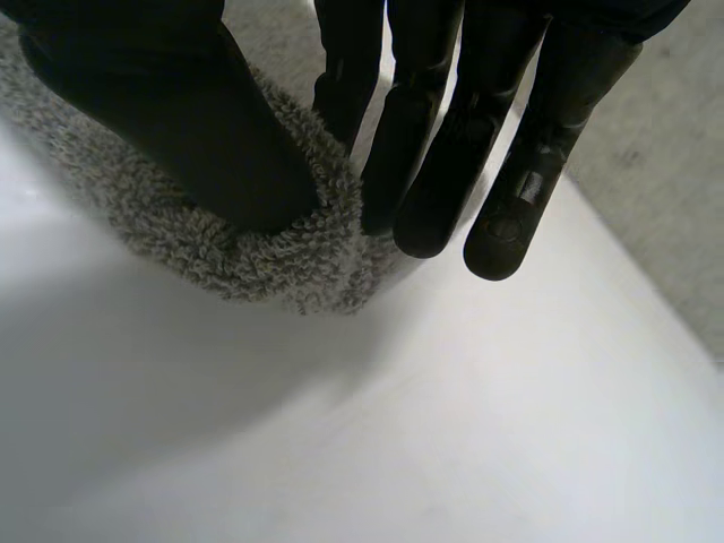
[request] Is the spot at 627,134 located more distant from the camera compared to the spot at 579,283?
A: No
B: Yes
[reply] B: Yes
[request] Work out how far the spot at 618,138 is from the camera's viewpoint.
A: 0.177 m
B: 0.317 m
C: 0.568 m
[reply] C: 0.568 m
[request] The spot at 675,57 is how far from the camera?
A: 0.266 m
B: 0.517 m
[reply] B: 0.517 m
